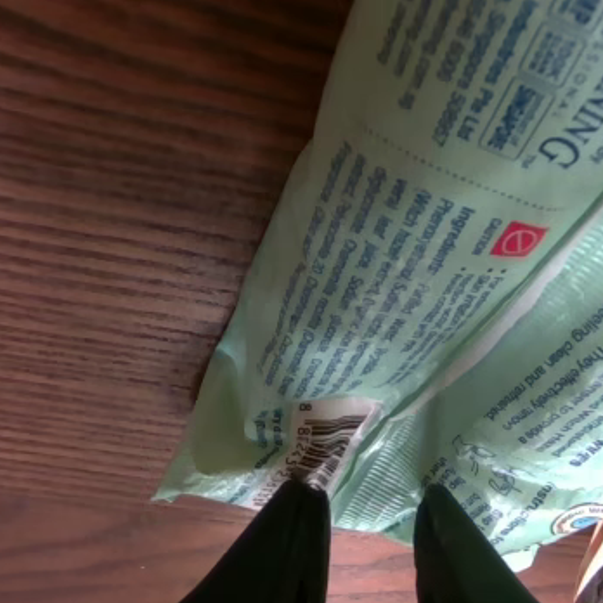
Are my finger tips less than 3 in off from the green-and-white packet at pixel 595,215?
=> yes
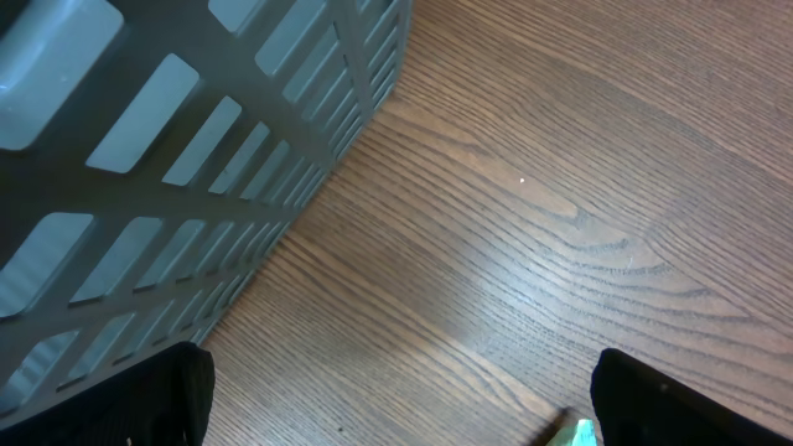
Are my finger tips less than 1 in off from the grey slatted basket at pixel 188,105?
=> no
